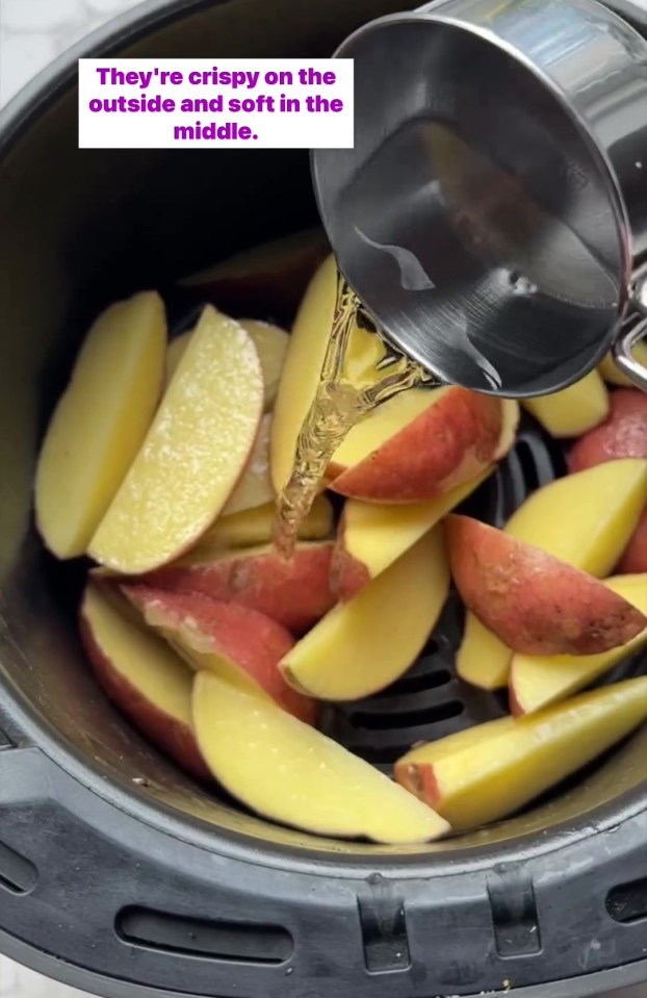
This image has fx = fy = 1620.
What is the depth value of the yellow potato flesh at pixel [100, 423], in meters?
0.496 m or so.
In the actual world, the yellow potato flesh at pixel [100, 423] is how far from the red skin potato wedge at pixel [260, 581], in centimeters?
Roughly 7.0 cm in a straight line.
